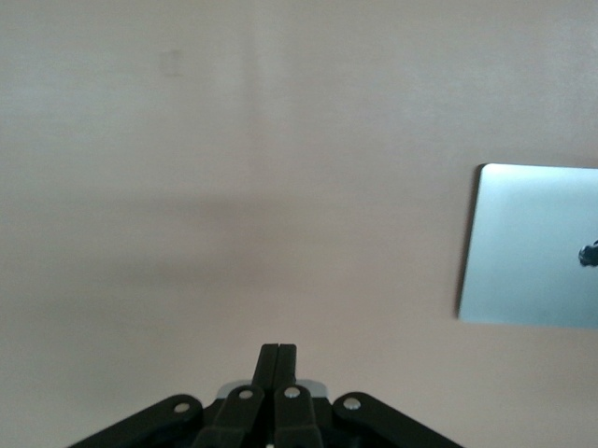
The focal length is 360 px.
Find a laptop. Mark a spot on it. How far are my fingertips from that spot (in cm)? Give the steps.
Where the fingertips would meet: pixel (279, 364), depth: about 16.4 cm
Laptop: pixel (533, 254), depth: about 46.1 cm
Ahead = object depth - fingertip depth = 46.1 - 16.4 = 29.7 cm
Right of the fingertips: about 30.7 cm
Down from the fingertips: about -2.9 cm
Distance = sqrt(ahead^2 + right^2 + down^2) = sqrt(29.7^2 + 30.7^2 + (-2.9)^2) = 42.8 cm
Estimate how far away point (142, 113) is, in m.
0.440
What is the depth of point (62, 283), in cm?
49.7
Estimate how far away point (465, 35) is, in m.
0.409
